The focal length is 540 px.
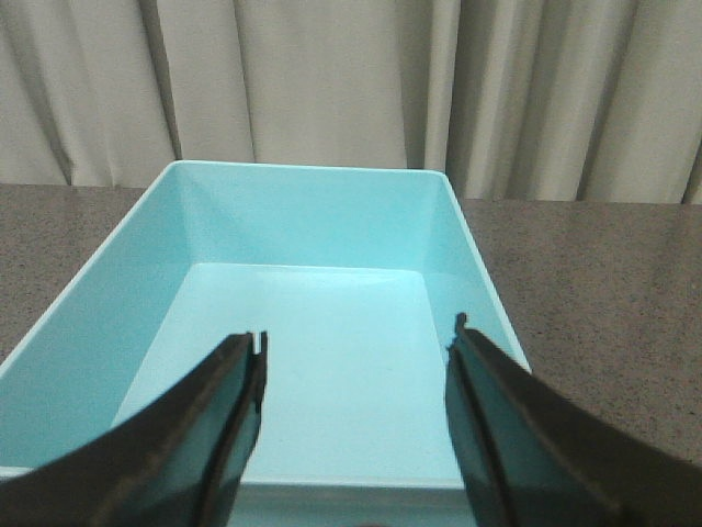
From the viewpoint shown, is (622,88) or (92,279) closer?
(92,279)

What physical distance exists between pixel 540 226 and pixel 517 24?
225 mm

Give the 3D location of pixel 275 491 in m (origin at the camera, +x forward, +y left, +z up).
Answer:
(0.198, 0.028, -0.092)

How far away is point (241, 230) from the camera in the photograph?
0.491m

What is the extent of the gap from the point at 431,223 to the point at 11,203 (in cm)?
47.9

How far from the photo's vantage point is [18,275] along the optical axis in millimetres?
487

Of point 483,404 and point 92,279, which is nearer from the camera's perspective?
point 483,404

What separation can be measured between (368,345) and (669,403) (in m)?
0.212

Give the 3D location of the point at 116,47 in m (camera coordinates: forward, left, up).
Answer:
(0.567, 0.246, 0.200)

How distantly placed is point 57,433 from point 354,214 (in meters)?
0.283

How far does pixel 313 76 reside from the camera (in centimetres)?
61.0

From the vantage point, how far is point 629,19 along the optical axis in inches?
23.96

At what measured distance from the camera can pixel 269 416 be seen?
34.9 centimetres

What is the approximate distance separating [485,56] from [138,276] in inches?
17.88

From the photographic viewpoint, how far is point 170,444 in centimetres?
7.1

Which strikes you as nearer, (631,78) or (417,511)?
(417,511)

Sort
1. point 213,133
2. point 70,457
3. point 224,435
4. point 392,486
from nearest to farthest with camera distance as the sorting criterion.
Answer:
1. point 70,457
2. point 224,435
3. point 392,486
4. point 213,133

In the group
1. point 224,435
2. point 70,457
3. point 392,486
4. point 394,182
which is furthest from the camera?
point 394,182

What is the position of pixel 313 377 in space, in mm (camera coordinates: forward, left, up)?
(381, 27, -98)

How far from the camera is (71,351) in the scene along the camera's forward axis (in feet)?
0.953

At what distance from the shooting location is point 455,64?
0.628m

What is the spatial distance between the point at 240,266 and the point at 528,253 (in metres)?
0.289

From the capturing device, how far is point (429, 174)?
46.3cm
